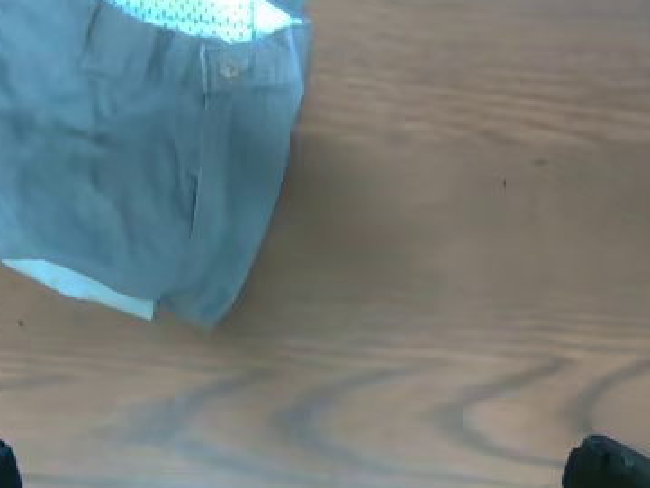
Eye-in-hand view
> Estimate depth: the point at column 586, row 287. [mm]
Roughly 463 mm.
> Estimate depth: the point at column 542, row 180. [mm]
Roughly 490 mm.
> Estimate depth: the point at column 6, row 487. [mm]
Roughly 89 mm.
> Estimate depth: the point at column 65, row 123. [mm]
Roughly 411 mm.
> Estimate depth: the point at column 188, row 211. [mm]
Roughly 386 mm.
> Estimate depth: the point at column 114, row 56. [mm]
Roughly 412 mm.
